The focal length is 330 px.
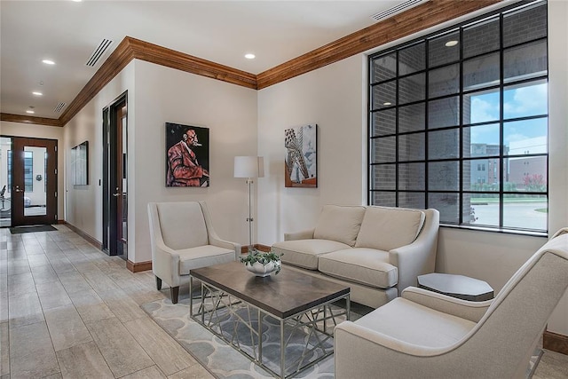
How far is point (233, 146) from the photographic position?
5.23m

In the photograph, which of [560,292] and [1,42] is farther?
[1,42]

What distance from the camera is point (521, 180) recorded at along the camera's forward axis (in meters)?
2.86

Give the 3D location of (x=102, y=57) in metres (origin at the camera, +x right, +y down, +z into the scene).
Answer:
(-2.56, -1.86, 4.61)

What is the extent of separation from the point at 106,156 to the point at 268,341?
4363mm

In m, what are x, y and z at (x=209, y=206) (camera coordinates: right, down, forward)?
(-1.13, 0.25, 4.91)

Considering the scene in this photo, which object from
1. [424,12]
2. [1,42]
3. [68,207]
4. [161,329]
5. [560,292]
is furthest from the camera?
[68,207]

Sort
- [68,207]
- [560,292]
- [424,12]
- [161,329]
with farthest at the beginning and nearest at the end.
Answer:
[68,207], [424,12], [161,329], [560,292]

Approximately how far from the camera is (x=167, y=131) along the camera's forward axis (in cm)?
442

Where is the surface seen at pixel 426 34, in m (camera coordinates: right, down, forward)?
(1.49, -1.63, 3.43)

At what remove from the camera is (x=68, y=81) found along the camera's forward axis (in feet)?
18.8

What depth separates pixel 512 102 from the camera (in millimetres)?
2900

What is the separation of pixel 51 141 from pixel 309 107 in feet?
26.0

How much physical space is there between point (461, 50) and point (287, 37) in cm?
195

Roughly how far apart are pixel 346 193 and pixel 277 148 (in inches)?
60.1

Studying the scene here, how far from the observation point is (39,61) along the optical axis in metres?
4.80

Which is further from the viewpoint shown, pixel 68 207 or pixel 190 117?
pixel 68 207

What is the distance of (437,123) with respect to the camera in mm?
3412

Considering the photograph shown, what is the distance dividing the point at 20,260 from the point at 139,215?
2.28m

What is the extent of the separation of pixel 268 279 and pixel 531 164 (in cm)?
243

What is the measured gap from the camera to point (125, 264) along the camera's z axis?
4.60m

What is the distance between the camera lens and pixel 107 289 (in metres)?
3.56

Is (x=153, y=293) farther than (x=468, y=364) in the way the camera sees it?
Yes
